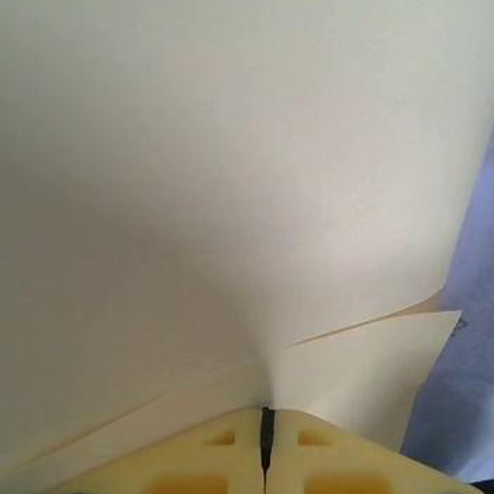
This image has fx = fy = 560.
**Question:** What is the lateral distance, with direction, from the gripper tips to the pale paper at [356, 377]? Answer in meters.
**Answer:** right by 0.018

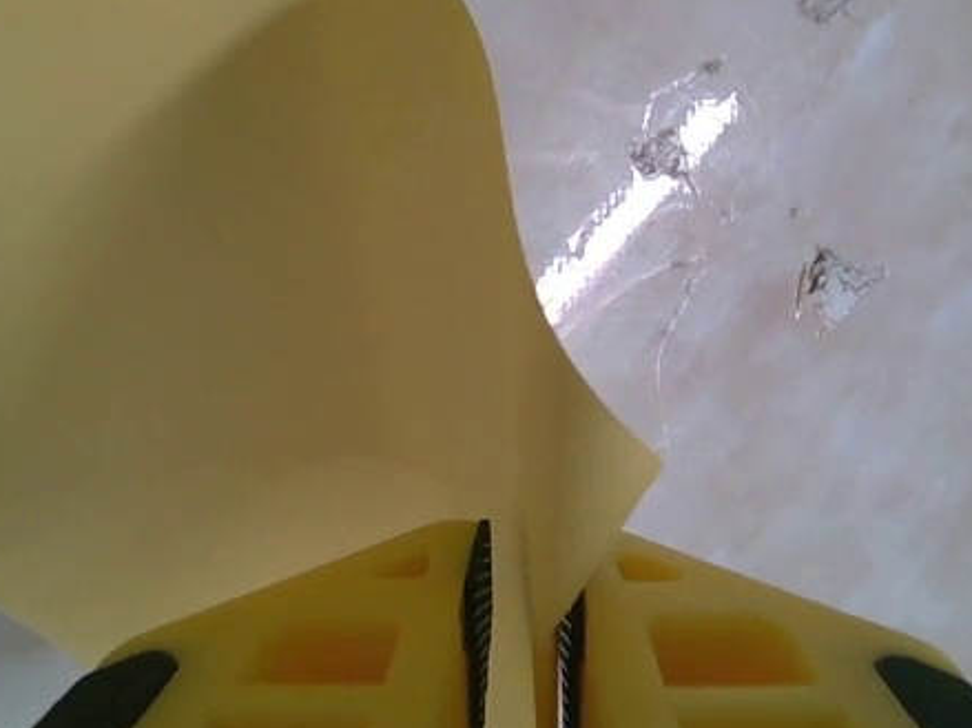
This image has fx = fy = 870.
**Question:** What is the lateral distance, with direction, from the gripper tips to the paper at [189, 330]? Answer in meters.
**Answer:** left by 0.042

